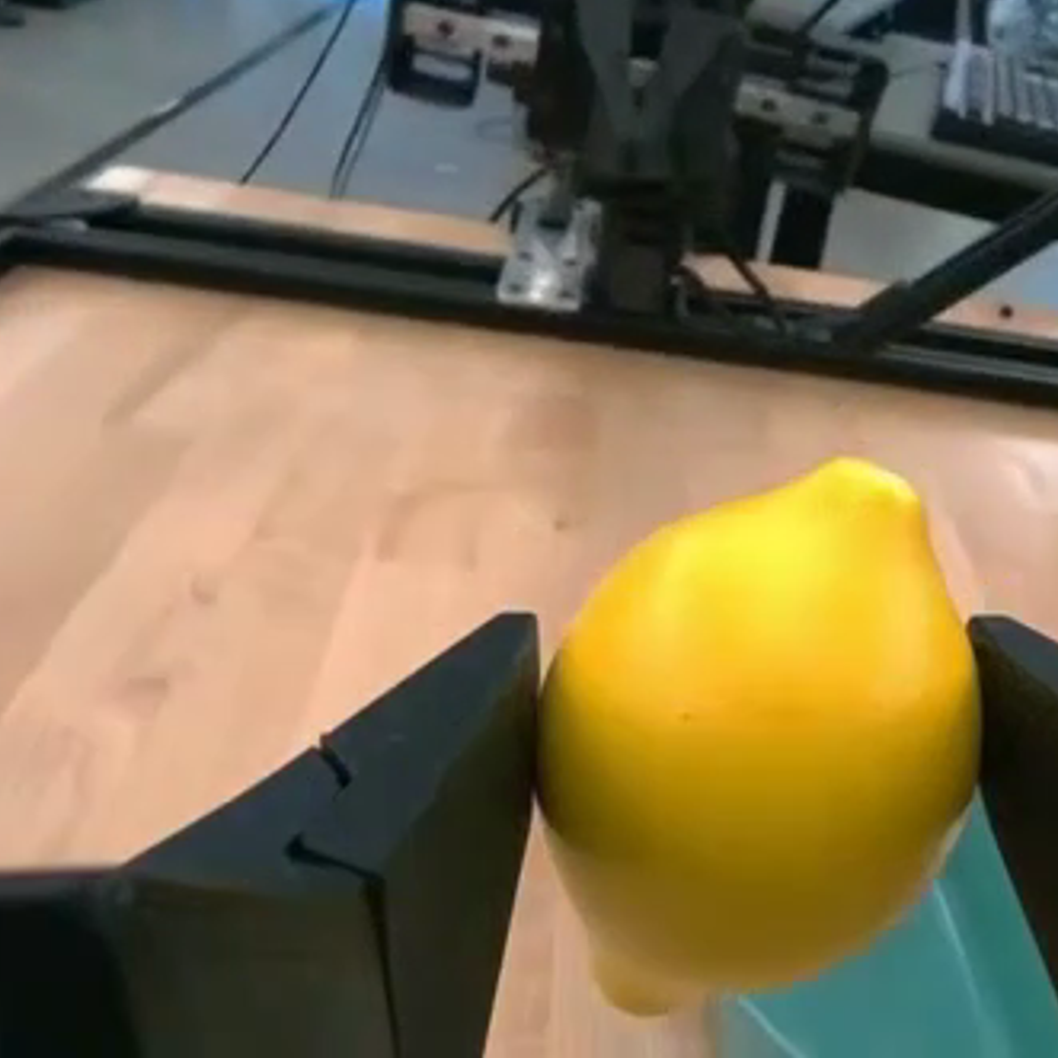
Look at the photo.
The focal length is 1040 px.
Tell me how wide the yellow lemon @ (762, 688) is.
0.040m
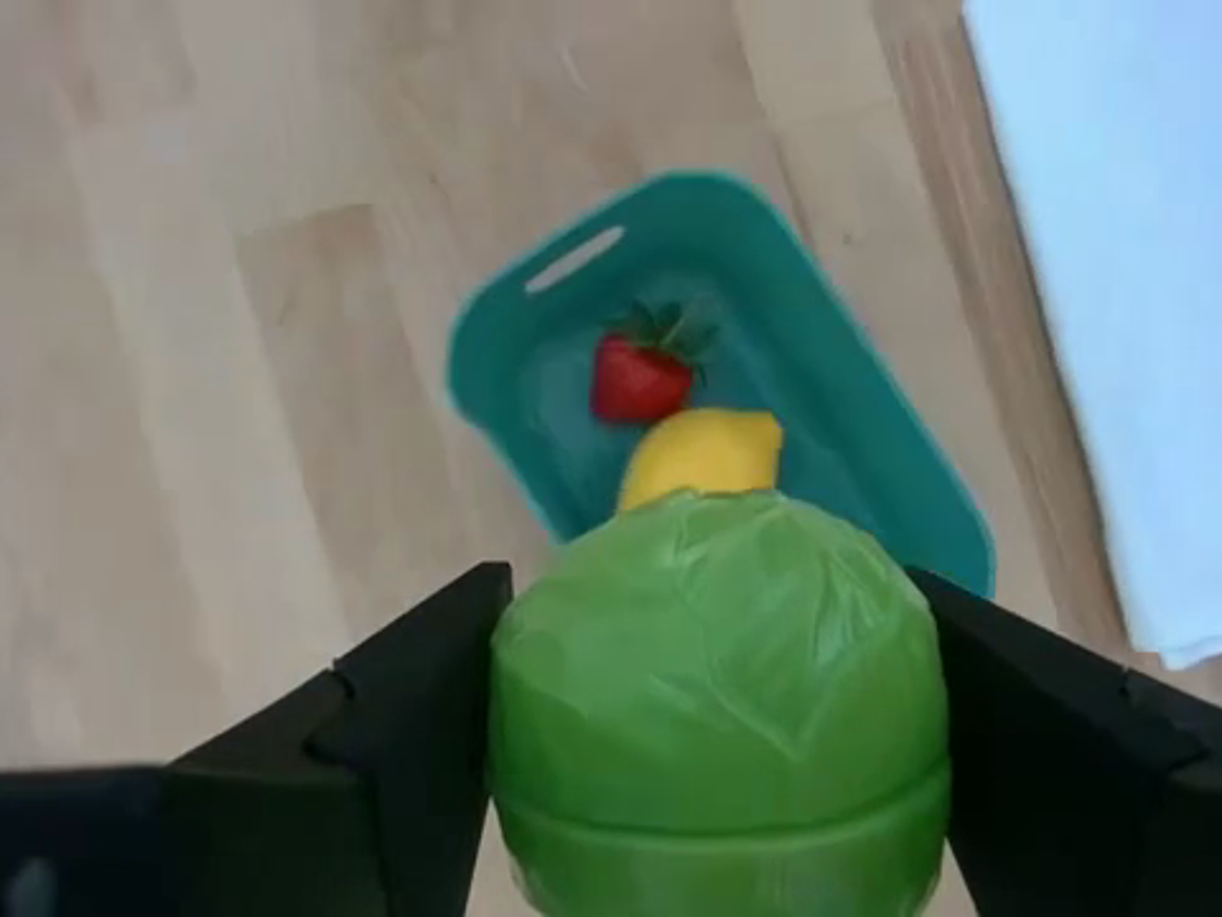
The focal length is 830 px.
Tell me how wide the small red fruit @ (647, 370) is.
0.032m
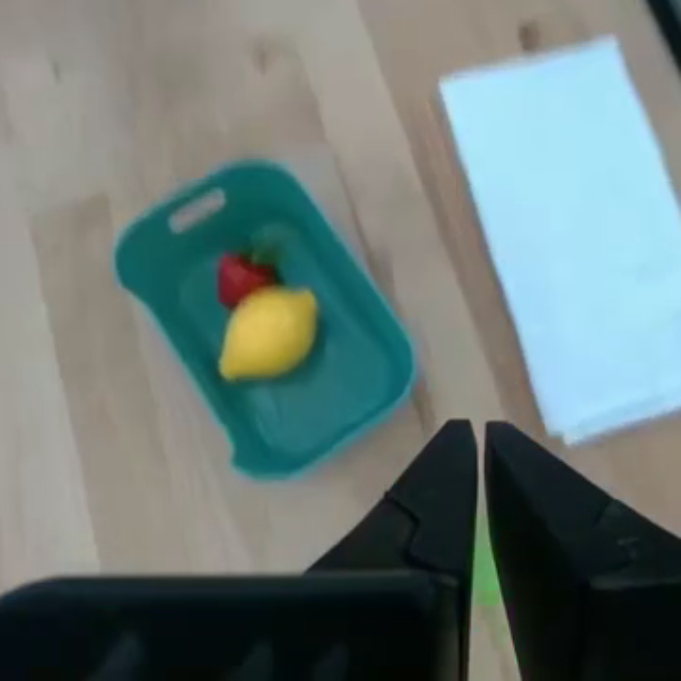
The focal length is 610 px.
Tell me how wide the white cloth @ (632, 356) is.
0.115m
